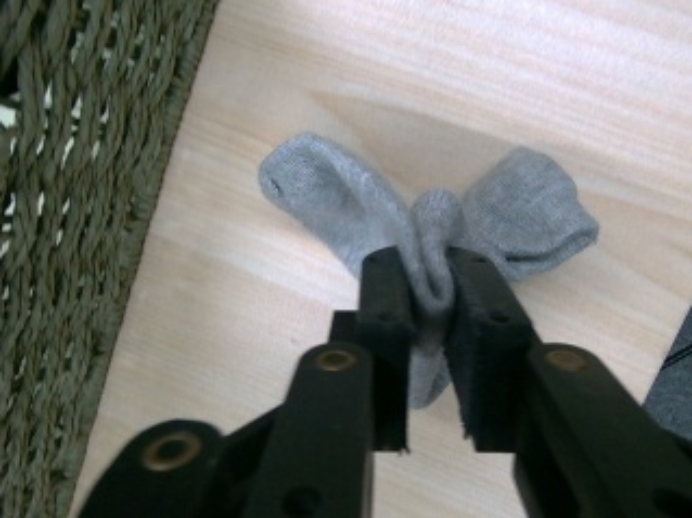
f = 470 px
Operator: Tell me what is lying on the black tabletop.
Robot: The tabletop is pale wood, not black; a grey fabric item is on it.
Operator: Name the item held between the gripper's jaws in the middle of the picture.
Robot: A grey sock
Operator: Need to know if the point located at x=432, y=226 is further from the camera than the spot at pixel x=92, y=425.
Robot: no
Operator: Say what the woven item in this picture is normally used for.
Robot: It looks like a basket, which is normally used for holding or storing things.
